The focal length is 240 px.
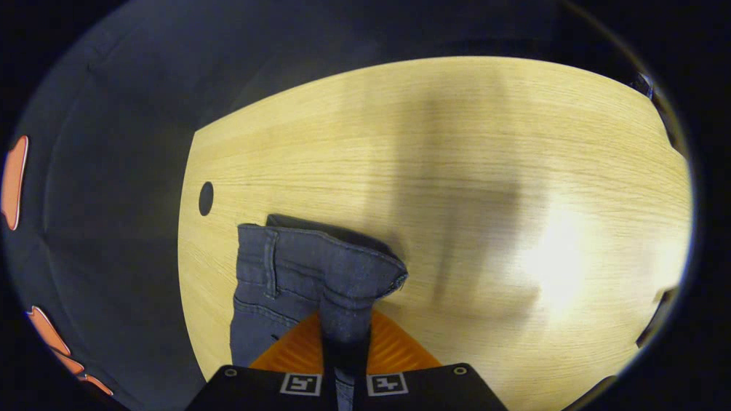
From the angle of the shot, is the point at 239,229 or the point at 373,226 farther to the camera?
the point at 239,229

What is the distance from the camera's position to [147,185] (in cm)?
28.5

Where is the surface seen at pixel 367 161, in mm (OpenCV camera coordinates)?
(2, -37, 171)

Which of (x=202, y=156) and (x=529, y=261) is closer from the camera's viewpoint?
(x=529, y=261)

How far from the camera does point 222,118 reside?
31.3cm

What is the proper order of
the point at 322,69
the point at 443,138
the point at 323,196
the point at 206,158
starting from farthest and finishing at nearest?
the point at 322,69
the point at 206,158
the point at 323,196
the point at 443,138

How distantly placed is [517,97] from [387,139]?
10.8 cm

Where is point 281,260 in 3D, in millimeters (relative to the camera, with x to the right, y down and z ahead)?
(-66, 50, 173)

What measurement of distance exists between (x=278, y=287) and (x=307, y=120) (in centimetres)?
17.7

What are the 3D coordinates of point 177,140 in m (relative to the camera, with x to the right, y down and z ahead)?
(-0.369, -0.157, 0.336)

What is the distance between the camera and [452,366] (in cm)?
6.5

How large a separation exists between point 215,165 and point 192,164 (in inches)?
4.71

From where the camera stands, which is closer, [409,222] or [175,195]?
[409,222]

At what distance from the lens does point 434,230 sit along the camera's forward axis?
0.462 feet

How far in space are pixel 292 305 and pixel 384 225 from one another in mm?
102

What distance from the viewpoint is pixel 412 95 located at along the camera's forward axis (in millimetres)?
162

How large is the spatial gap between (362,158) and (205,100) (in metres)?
0.45

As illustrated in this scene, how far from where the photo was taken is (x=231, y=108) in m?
0.42

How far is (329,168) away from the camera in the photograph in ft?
0.61

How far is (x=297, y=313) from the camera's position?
0.16m

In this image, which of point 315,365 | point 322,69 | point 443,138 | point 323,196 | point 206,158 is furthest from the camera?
point 322,69

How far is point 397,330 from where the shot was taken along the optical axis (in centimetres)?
10.8

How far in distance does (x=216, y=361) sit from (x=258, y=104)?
49.1cm
